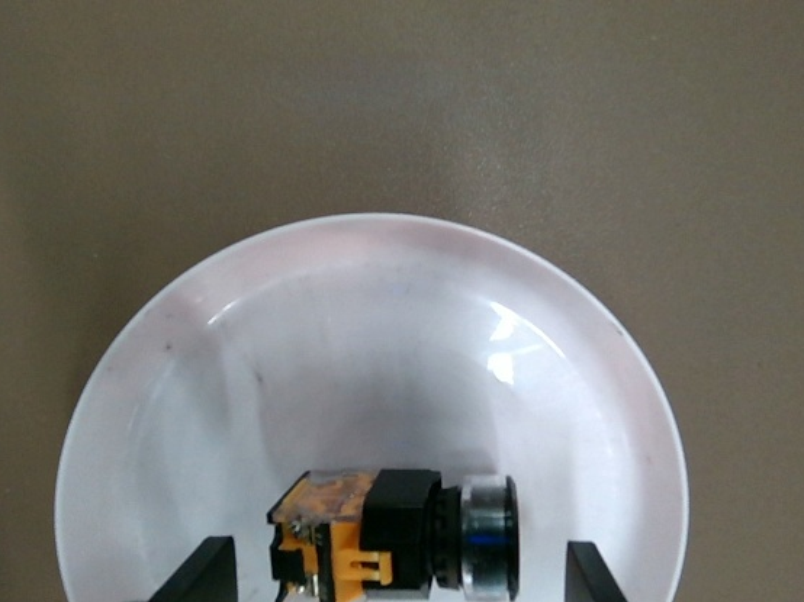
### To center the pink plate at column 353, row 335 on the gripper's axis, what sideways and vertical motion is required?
left by 1.6 centimeters; up by 6.3 centimeters

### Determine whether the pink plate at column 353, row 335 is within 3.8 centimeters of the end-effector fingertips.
no

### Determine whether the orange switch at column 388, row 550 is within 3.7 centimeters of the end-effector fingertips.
yes

